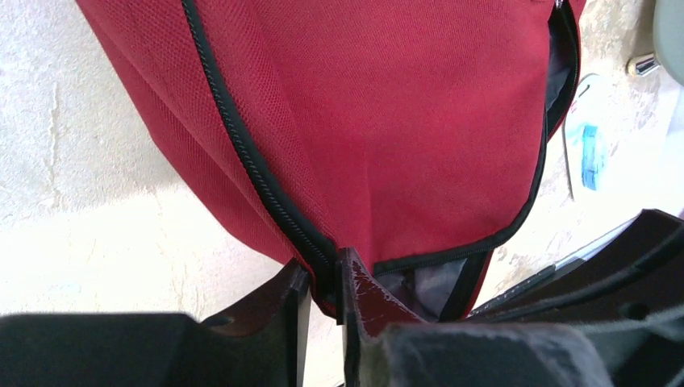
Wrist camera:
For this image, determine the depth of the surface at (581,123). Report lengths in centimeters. 38.9
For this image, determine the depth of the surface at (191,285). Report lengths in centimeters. 20.9
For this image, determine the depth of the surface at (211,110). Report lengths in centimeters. 11.7
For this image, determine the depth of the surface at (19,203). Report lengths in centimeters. 15.4
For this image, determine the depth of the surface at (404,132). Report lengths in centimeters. 20.9
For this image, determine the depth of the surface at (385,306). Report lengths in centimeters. 8.4
